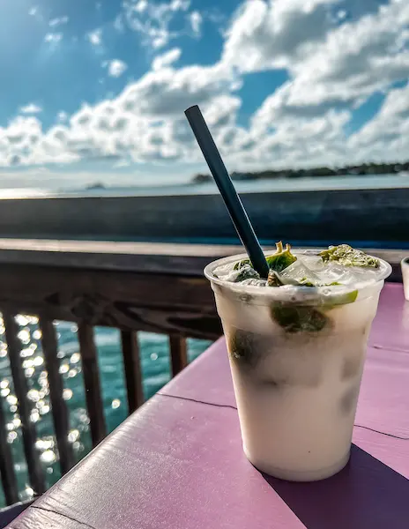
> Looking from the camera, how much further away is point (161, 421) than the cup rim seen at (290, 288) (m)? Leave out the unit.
0.079
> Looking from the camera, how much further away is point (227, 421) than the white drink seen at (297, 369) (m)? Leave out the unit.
0.061
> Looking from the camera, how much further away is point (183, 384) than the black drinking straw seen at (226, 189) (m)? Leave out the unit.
0.088
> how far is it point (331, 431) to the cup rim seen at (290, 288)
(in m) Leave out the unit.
0.084
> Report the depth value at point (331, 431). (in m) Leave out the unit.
0.380
